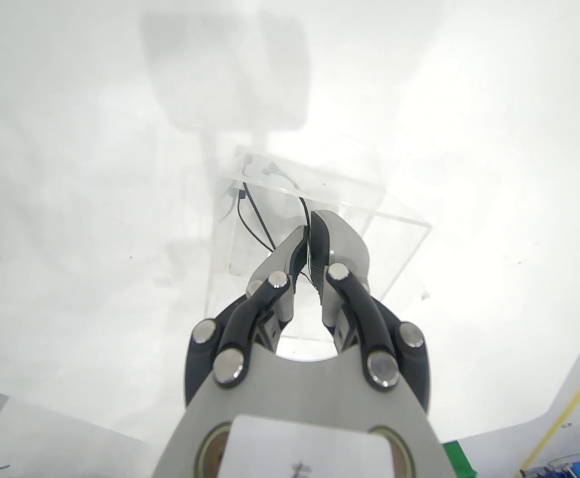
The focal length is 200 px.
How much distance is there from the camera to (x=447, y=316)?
0.197 m

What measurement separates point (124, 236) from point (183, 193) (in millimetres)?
50

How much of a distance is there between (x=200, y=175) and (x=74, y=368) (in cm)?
23.4

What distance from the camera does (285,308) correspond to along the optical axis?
79mm

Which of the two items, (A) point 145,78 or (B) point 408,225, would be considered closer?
(A) point 145,78

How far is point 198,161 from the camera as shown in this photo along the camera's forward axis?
0.355 ft

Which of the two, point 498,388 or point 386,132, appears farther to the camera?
point 498,388

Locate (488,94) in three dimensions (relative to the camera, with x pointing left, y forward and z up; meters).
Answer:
(-0.095, 0.106, 0.068)

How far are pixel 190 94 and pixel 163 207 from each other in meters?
0.064

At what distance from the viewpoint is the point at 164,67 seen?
0.290ft

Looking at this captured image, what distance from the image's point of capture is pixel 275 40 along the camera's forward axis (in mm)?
88

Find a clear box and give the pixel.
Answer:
(394, 240)

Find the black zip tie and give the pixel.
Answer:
(255, 211)

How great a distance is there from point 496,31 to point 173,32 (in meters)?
0.144

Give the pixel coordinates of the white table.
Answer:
(82, 189)

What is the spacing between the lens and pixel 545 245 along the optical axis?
16.2cm

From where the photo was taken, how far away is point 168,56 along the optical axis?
0.087m

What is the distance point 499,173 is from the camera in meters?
0.128

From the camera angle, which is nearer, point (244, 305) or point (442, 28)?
point (244, 305)

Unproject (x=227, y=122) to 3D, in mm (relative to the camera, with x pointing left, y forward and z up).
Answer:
(40, 101, 51)
